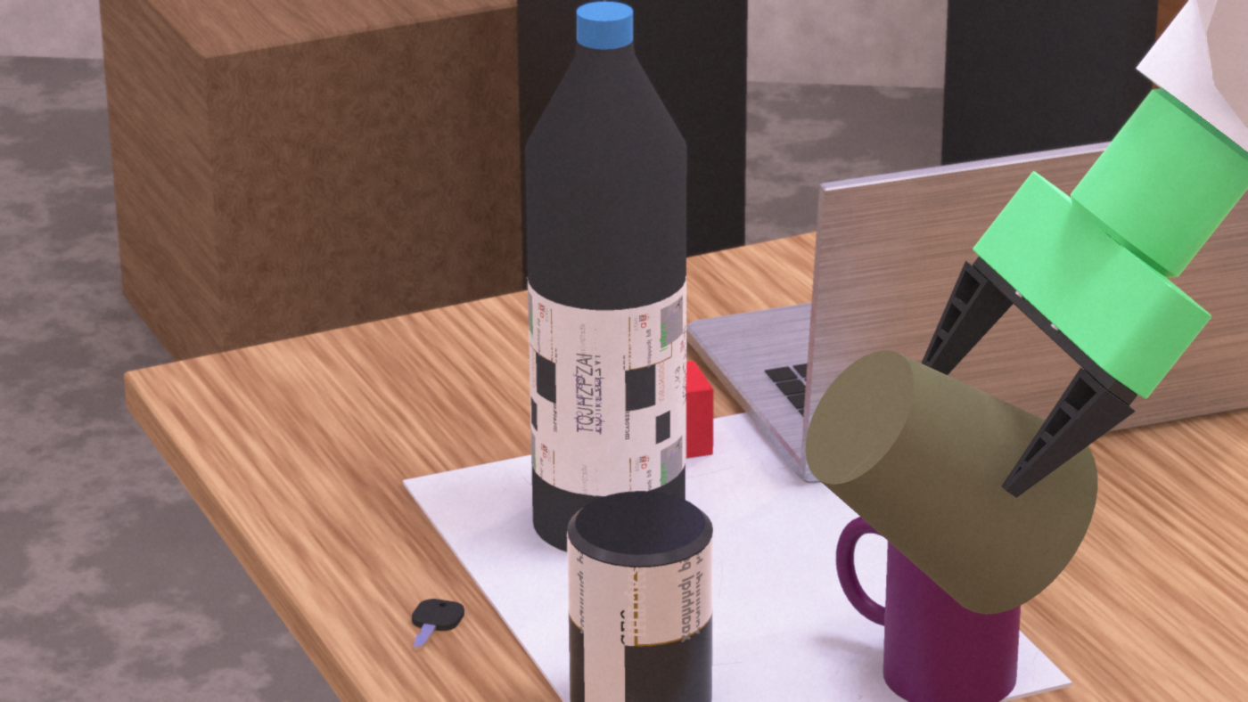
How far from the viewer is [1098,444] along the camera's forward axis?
1.957 m

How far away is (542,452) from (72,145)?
9.756ft

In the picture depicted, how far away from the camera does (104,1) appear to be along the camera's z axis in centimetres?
401.8

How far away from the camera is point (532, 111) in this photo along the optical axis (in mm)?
3564

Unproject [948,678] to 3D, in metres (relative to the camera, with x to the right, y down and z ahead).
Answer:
(0.167, 0.169, 1.681)

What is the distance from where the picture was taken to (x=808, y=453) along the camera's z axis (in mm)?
1368

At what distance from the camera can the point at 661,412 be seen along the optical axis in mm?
1806

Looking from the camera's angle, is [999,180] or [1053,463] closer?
[1053,463]

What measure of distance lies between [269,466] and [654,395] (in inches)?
10.71

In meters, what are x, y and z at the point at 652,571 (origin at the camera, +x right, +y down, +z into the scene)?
(0.014, 0.110, 1.617)

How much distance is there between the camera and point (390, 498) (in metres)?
1.902

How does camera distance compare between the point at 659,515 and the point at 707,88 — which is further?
the point at 707,88

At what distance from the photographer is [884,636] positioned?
5.609 ft

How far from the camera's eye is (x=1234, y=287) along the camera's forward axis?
193.6 centimetres

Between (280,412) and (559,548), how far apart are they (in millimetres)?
247

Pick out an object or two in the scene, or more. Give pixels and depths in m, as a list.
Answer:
- bottle (605, 281): 1.757 m
- cup (948, 479): 1.339 m

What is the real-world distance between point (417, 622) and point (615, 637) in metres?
0.173

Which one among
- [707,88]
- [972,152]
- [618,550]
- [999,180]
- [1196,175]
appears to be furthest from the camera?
[972,152]
